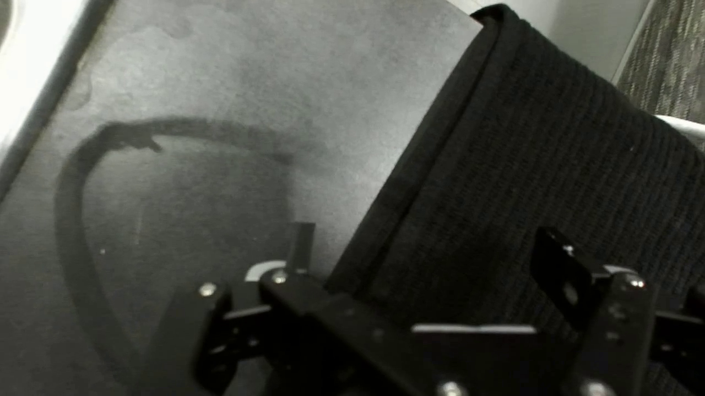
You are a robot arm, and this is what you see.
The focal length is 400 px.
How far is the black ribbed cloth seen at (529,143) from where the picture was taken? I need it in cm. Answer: 18 cm from the camera.
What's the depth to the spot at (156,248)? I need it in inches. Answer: The depth is 6 in.
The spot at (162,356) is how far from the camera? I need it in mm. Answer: I'd say 84 mm.
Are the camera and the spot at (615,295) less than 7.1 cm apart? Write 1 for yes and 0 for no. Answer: 0
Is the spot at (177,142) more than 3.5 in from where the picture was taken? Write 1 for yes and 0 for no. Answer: 1
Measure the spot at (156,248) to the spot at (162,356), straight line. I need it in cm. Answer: My estimate is 8 cm.
